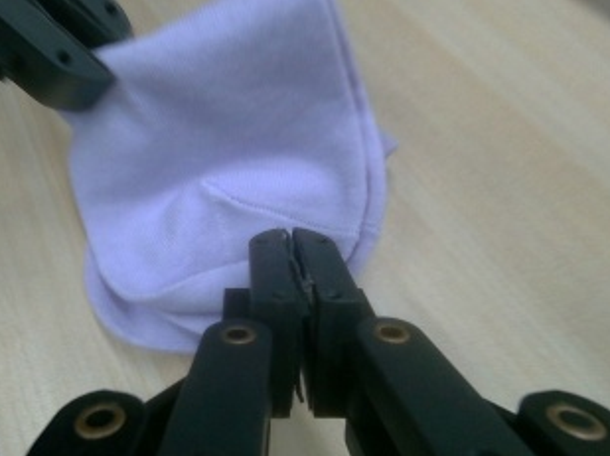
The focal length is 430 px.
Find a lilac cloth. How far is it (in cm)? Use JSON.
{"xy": [229, 147], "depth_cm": 10.5}
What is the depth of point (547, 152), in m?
0.135
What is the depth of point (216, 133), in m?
0.103
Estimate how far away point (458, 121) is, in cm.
14.3
